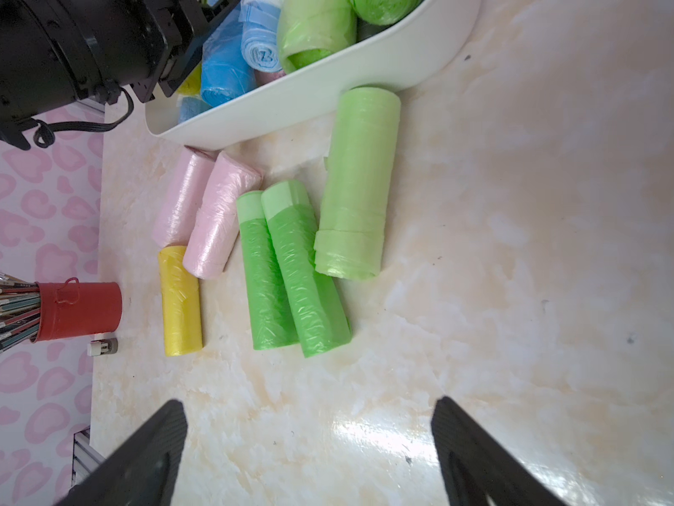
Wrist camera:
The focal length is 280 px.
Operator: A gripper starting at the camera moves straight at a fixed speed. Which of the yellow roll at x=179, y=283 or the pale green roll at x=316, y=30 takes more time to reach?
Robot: the yellow roll
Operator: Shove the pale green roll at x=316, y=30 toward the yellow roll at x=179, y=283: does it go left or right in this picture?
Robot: left
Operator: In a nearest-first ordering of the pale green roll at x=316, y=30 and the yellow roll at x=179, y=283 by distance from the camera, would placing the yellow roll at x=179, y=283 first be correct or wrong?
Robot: wrong
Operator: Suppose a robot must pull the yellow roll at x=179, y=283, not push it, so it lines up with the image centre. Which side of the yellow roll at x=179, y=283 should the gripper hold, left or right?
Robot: right
